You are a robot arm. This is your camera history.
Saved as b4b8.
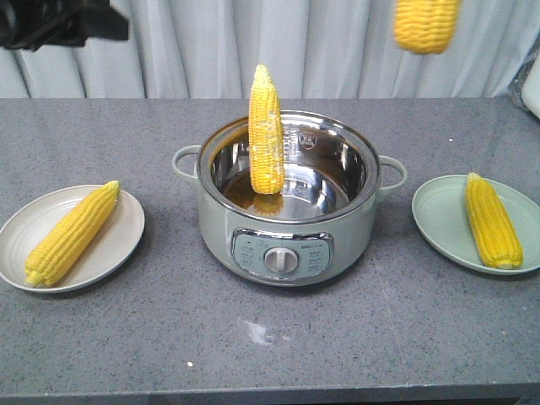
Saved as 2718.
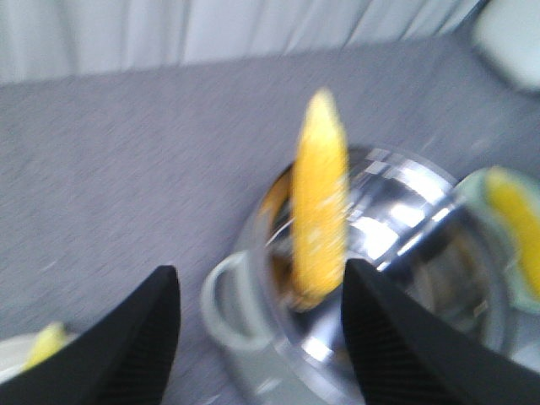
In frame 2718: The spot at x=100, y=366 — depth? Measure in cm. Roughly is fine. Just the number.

7

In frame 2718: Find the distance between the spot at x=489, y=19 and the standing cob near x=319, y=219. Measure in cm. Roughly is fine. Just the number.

63

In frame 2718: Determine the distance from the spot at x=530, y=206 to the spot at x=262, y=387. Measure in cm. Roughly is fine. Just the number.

44

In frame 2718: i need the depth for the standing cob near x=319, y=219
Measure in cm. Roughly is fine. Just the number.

36

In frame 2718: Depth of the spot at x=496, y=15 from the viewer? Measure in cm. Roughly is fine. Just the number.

74

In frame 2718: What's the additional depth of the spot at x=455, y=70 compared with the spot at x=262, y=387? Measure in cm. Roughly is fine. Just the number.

48

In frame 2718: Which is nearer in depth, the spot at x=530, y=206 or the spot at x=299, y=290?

spot at x=299, y=290

